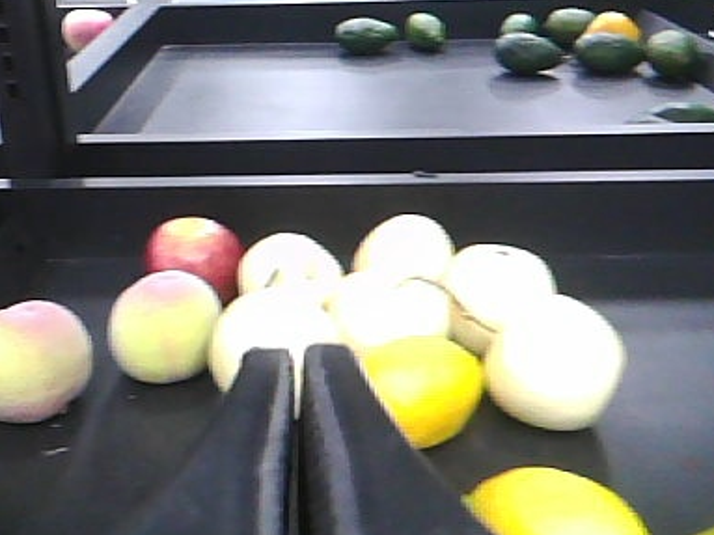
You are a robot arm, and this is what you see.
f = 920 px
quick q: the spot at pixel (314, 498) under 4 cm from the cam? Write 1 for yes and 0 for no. 0
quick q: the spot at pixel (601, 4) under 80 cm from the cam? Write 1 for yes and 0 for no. 0
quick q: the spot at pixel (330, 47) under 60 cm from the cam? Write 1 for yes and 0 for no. 0
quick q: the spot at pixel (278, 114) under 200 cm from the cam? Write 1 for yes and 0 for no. 1
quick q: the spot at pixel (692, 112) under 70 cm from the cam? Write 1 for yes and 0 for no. 0
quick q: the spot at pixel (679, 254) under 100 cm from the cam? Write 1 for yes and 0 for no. 1
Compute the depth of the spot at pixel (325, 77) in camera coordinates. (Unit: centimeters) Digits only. 131.9
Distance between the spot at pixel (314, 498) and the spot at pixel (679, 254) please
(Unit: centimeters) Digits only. 76.1
